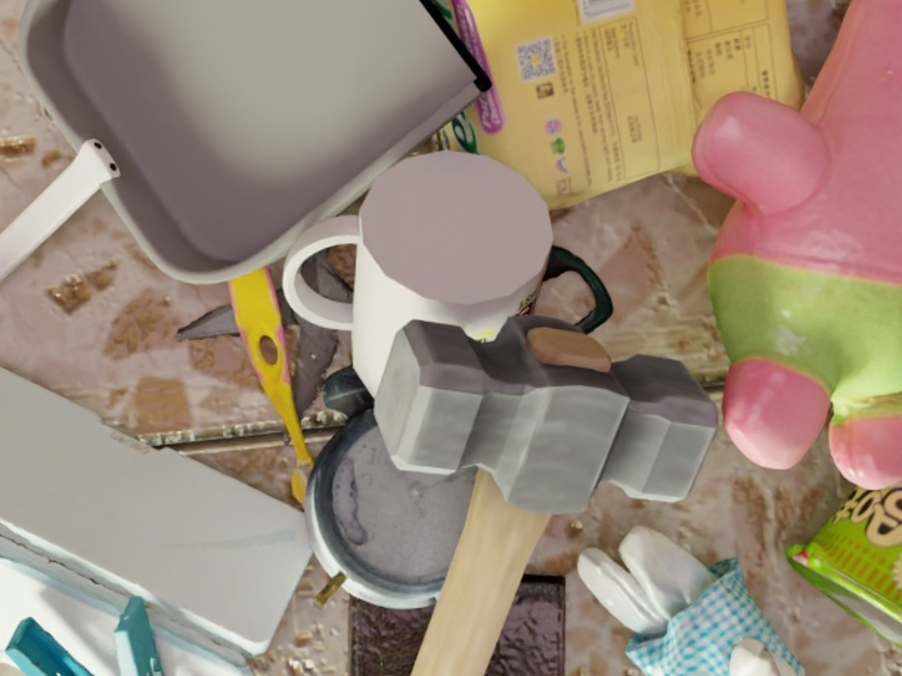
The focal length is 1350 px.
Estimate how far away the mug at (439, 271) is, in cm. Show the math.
Opposite edges: (320, 327), (524, 177)
True size ~ 10.4 cm
Apparent size = sqrt((524 - 320)**2 + (327 - 177)**2) = 253 px
Distance from the camera = focal length * true size / apparent size = 1350 * 10.4 / 253 = 55.5 cm
